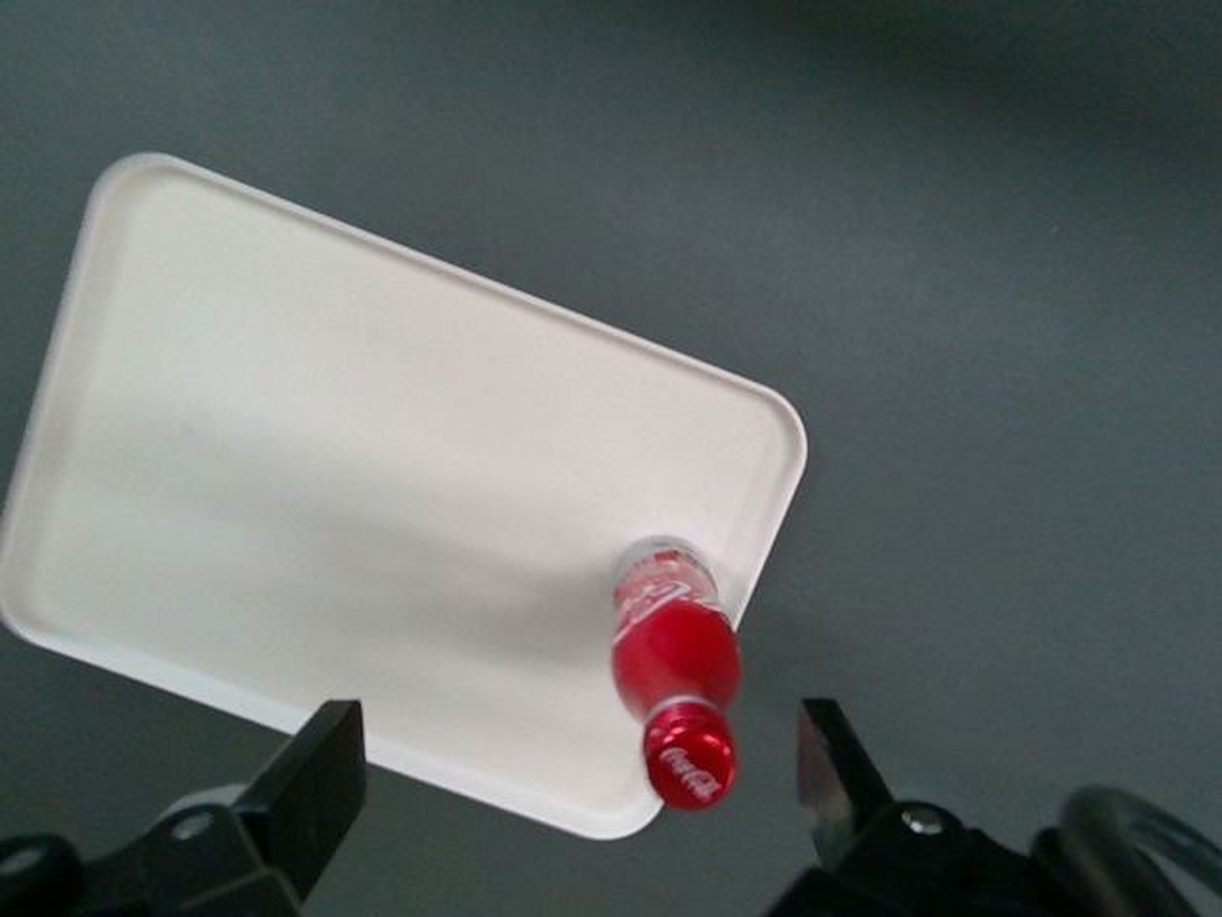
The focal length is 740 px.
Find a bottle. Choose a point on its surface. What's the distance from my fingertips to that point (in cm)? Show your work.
Where the fingertips would meet: pixel (573, 712), depth ≈ 15.5 cm
Bottle: pixel (676, 667), depth ≈ 25.6 cm
Ahead = object depth − fingertip depth = 25.6 − 15.5 = 10.1 cm
Right of the fingertips ≈ 3.0 cm
Down from the fingertips ≈ 1.9 cm
Straight-line distance = √(ahead² + right² + down²) = √(10.1² + 3.0² + 1.9²) = 10.7 cm
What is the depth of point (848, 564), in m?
0.388
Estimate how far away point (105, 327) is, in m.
0.361
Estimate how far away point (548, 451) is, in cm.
37.4
